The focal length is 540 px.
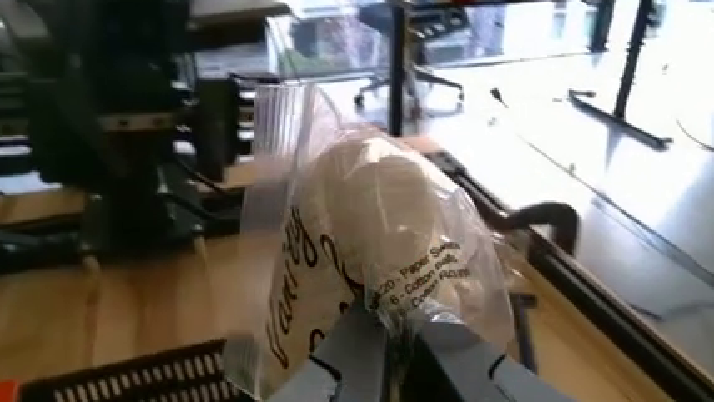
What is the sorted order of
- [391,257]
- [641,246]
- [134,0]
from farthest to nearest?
[641,246]
[134,0]
[391,257]

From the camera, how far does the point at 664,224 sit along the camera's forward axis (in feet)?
7.249

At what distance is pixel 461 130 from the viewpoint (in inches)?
121.10

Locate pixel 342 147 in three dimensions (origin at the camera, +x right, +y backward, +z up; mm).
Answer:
(-3, -117, 11)

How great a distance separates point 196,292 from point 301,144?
1.320ft

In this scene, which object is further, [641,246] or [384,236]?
[641,246]

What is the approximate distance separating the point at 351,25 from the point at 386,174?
359.8cm

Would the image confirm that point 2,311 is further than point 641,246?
No

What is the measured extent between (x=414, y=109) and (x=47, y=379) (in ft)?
10.071

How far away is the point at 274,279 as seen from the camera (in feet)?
0.400

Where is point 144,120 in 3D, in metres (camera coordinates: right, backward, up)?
(-0.132, -0.333, 0.050)

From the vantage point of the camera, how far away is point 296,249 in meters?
0.117

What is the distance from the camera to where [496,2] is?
2.230m

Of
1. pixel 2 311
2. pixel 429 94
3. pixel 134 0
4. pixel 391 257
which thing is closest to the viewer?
pixel 391 257

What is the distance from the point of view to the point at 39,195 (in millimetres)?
649

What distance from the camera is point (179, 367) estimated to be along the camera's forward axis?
36.2 centimetres

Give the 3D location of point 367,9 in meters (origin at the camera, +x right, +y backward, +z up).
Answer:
(0.064, -3.309, 1.164)

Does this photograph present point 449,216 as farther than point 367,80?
No

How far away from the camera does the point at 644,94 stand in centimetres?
352.2

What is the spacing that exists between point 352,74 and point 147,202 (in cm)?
323.5

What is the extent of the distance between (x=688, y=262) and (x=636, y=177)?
691mm

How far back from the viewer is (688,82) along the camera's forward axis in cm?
371.0

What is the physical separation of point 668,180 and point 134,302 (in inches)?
103.45
